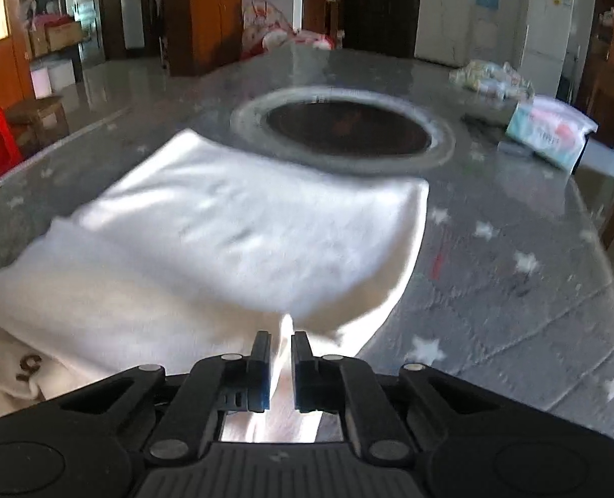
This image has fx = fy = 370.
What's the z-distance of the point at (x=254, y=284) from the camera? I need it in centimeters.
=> 24 cm
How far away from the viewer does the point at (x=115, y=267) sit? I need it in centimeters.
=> 24 cm
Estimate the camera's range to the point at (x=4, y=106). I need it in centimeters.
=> 145 cm
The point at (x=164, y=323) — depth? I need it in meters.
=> 0.21 m
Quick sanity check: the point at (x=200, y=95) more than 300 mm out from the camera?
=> Yep
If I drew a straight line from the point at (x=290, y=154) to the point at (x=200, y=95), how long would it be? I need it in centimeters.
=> 28 cm
